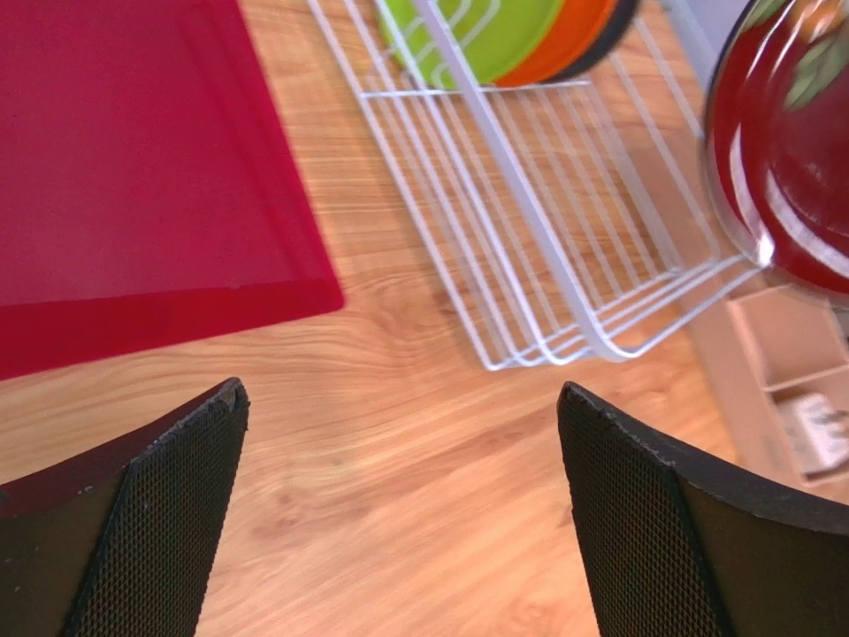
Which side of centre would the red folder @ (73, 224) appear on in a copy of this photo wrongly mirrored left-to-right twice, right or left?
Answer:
left
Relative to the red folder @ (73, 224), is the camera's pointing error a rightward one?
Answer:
yes
